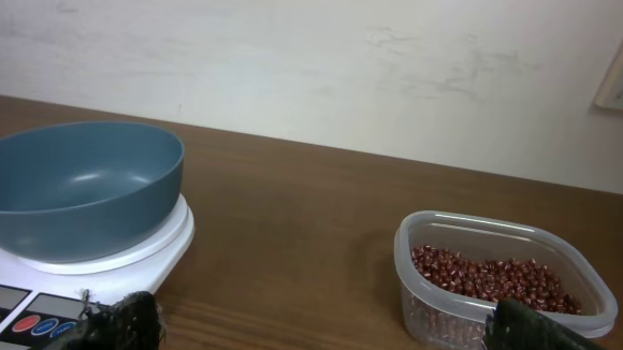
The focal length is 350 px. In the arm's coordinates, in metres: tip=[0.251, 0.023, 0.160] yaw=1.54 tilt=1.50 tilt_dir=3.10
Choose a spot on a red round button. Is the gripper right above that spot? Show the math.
Red round button: at (28, 321)
Spot straight below the gripper: below the picture
Gap right in the picture ~ -0.201 m
Gap up in the picture ~ 0.102 m
Picture right, in the arm's axes = (cos(yaw), sin(yaw)) = (cos(1.54), sin(1.54)) = (0.031, 1.000)
Picture up, in the arm's axes = (-sin(yaw), cos(yaw)) = (-1.000, 0.031)
Move = gap right * picture right + gap up * picture up = -0.201 * (0.031, 1.000) + 0.102 * (-1.000, 0.031) = (-0.108, -0.198) m
New position = tip + move = (0.251, 0.023) + (-0.108, -0.198) = (0.143, -0.175) m
Distance to move = sqrt((-0.108)**2 + (-0.198)**2) = 0.226 m
Lined up (within 0.02 m)? 0.226 >= 0.02, so no
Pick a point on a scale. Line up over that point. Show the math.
Scale: at (35, 288)
Spot straight below the gripper: below the picture
Gap right in the picture ~ -0.215 m
Gap up in the picture ~ 0.128 m
Picture right, in the arm's axes = (cos(yaw), sin(yaw)) = (cos(1.54), sin(1.54)) = (0.031, 1.000)
Picture up, in the arm's axes = (-sin(yaw), cos(yaw)) = (-1.000, 0.031)
Move = gap right * picture right + gap up * picture up = -0.215 * (0.031, 1.000) + 0.128 * (-1.000, 0.031) = (-0.135, -0.211) m
New position = tip + move = (0.251, 0.023) + (-0.135, -0.211) = (0.116, -0.188) m
Distance to move = sqrt((-0.135)**2 + (-0.211)**2) = 0.250 m
Lined up to begin with (within 0.02 m)? 0.250 >= 0.02, so no
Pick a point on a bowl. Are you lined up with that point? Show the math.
Bowl: at (84, 176)
Spot straight below the gripper: below the picture
Gap right in the picture ~ -0.244 m
Gap up in the picture ~ 0.249 m
Picture right, in the arm's axes = (cos(yaw), sin(yaw)) = (cos(1.54), sin(1.54)) = (0.031, 1.000)
Picture up, in the arm's axes = (-sin(yaw), cos(yaw)) = (-1.000, 0.031)
Move = gap right * picture right + gap up * picture up = -0.244 * (0.031, 1.000) + 0.249 * (-1.000, 0.031) = (-0.257, -0.236) m
New position = tip + move = (0.251, 0.023) + (-0.257, -0.236) = (-0.006, -0.213) m
Distance to move = sqrt((-0.257)**2 + (-0.236)**2) = 0.349 m
Lined up (within 0.02 m)? 0.349 >= 0.02, so no
